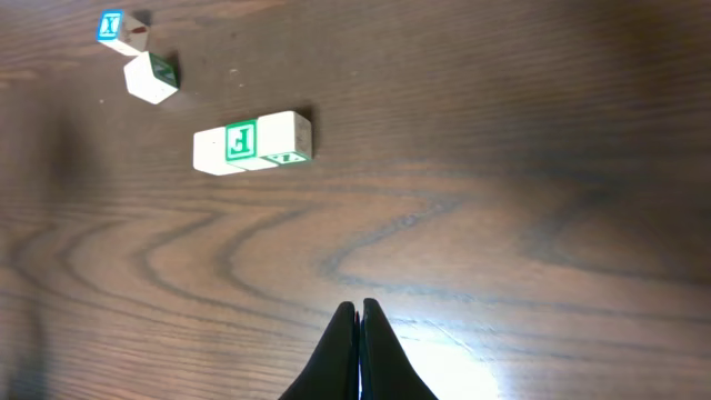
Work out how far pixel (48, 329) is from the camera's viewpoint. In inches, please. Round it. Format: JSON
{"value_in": 15}
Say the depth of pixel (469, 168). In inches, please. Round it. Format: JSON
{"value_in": 9}
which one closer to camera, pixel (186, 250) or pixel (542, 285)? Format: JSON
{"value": "pixel (542, 285)"}
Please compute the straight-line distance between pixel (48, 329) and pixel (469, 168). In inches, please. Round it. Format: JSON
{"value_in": 17}
